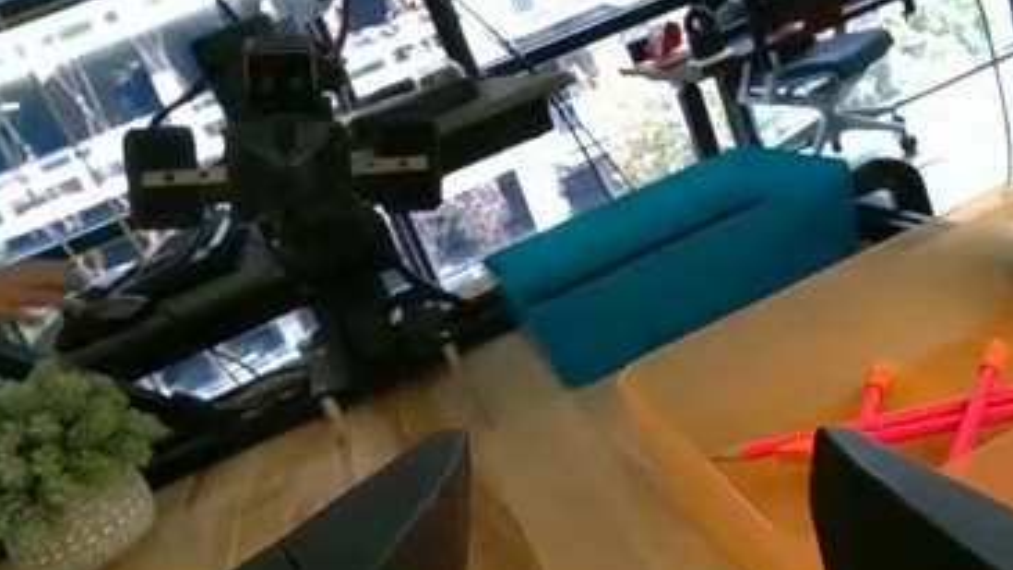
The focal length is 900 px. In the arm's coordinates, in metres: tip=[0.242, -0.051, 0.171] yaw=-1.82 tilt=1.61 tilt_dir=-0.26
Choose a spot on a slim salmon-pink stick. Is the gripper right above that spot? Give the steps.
Slim salmon-pink stick: pixel (997, 352)
Where the gripper would land: below the image
Offset right in the image ≈ 0.147 m
Offset up in the image ≈ 0.302 m
Image right, in the arm's axes = (cos(yaw), sin(yaw)) = (cos(-1.82), sin(-1.82)) = (-0.247, -0.969)
Image up, in the arm's axes = (-sin(yaw), cos(yaw)) = (0.969, -0.247)
Move = offset right * image right + offset up * image up = 0.147 * (-0.247, -0.969) + 0.302 * (0.969, -0.247) = (0.256, -0.217) m
Target = tip + move = (0.242, -0.051) + (0.256, -0.217) = (0.498, -0.268) m
Length of the move = sqrt(0.256^2 + (-0.217)^2) = 0.336 m
Lined up (within 0.02 m)? 0.336 >= 0.02, so no
